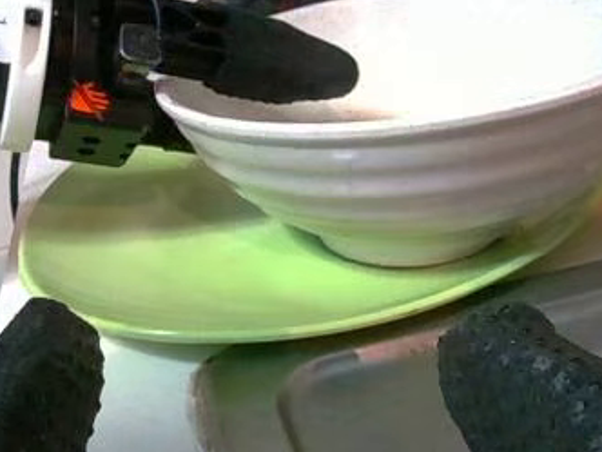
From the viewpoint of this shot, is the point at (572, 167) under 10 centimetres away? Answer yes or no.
No.

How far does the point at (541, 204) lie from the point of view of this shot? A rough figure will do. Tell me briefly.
Looks like 20 centimetres.

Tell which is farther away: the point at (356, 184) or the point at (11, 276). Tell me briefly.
The point at (11, 276) is farther.

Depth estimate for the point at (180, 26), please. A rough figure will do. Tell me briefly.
I'd say 23 centimetres.

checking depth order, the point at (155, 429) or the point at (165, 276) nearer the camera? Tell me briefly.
Closer: the point at (155, 429)

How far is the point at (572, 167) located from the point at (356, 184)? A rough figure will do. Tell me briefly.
About 6 centimetres, straight-line.

